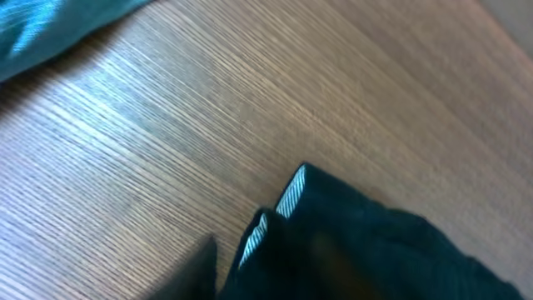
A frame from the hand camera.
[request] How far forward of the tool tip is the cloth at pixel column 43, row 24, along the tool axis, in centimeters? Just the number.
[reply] 6.6
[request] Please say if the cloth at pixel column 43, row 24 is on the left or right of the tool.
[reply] left
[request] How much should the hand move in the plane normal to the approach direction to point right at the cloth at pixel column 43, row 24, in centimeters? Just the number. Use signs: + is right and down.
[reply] -10.3, -7.0
